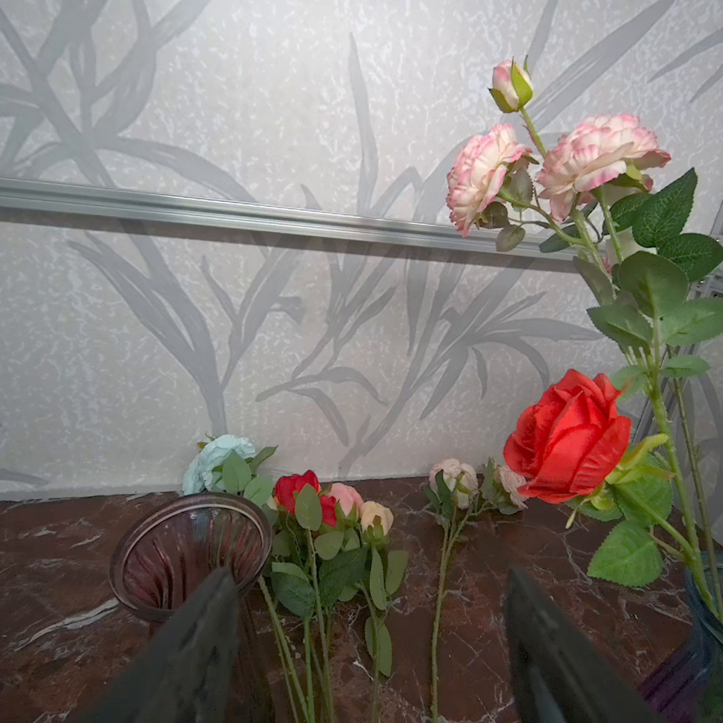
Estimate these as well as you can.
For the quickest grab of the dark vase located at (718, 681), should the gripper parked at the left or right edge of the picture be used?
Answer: right
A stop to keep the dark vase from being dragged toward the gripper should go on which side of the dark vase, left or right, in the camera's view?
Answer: left
